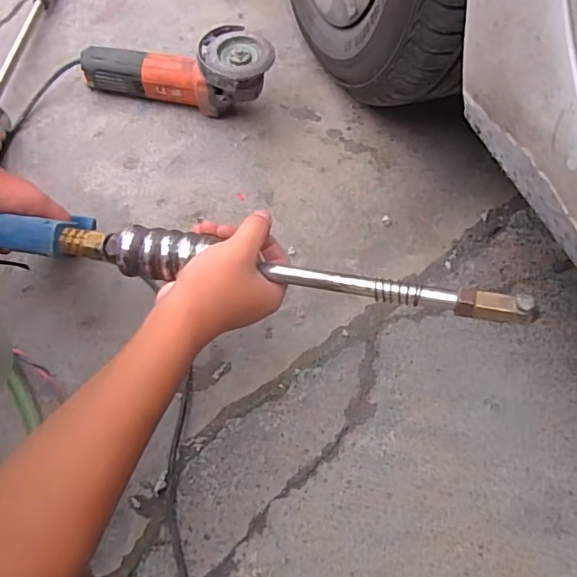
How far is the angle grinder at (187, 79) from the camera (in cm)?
70.9
